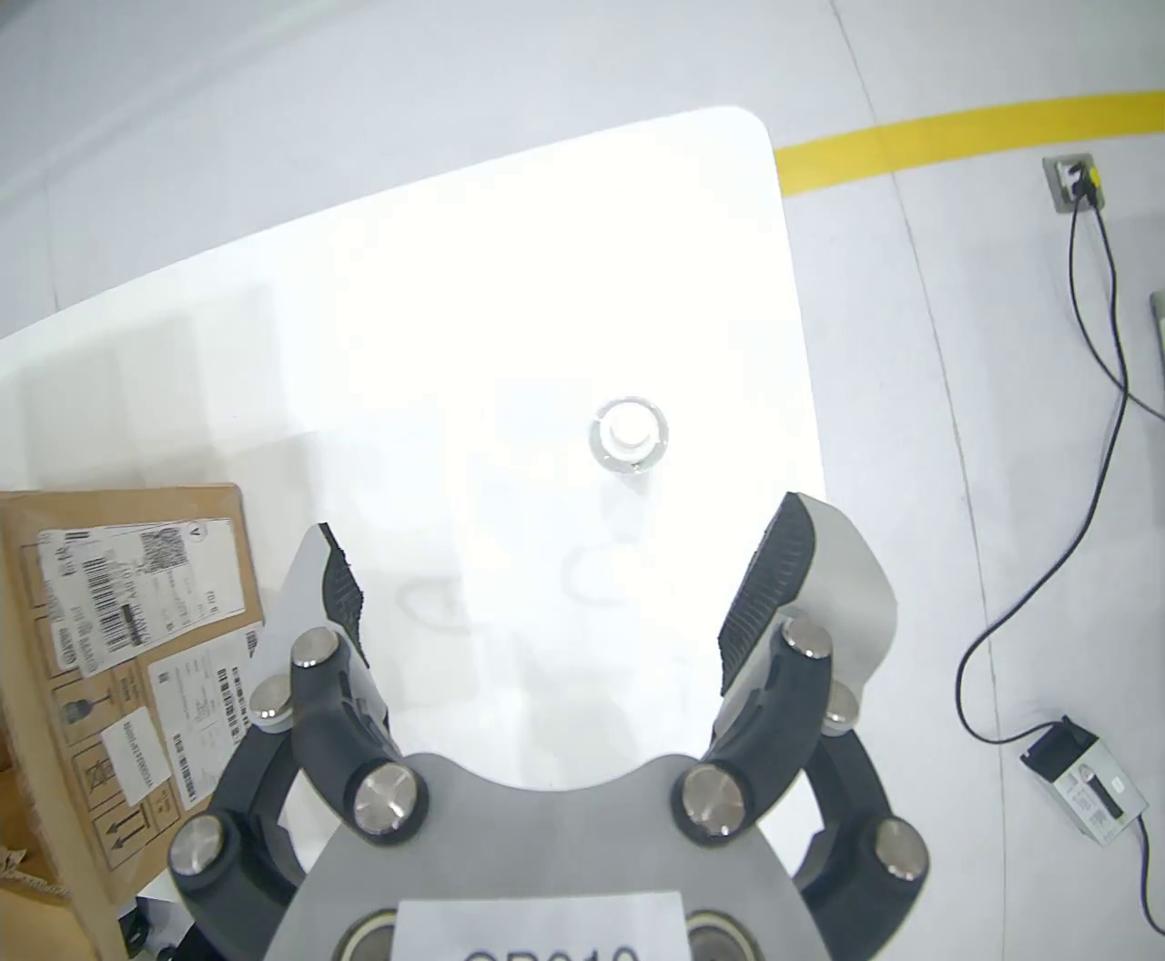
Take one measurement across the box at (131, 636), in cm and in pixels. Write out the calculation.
True size ≈ 23.6 cm
Edge pixels: (131, 490), (131, 902)
Apparent size = 902 - 490 = 412 px
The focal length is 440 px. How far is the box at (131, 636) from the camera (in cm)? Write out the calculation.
Distance = focal length × true size / apparent size = 440 × 23.6 / 412 = 25.2 cm
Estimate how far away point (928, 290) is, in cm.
83.5
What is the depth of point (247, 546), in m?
0.344
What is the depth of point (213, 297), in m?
0.333
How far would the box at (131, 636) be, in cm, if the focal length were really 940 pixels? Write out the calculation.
Distance = focal length × true size / apparent size = 940 × 23.6 / 412 = 53.8 cm
